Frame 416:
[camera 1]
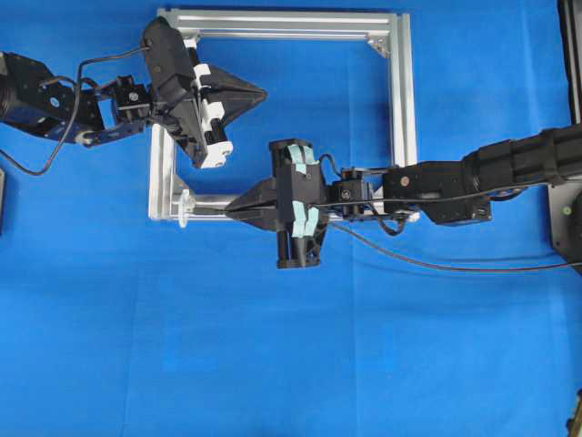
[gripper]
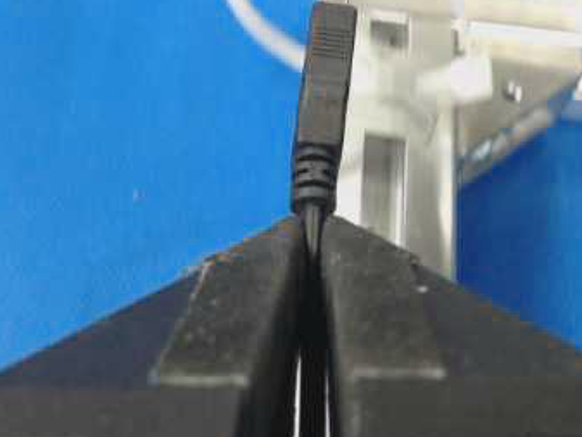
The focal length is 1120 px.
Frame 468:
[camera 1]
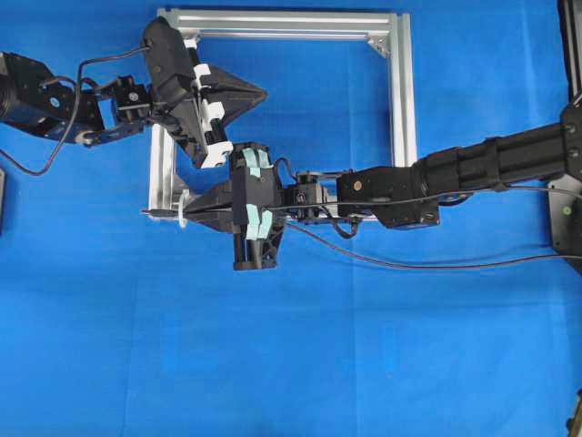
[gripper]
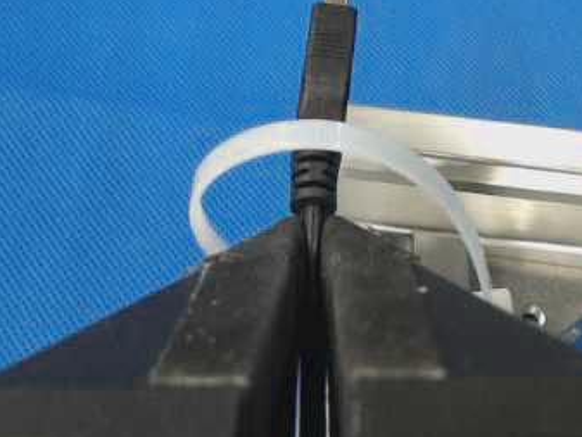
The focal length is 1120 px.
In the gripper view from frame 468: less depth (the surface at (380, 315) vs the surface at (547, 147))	The surface at (380, 315)
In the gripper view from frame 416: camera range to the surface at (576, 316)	23.8 cm
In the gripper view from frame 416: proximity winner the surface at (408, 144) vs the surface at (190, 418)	The surface at (190, 418)
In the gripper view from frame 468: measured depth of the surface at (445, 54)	27.1 cm
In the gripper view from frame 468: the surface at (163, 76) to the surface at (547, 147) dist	9.1 cm
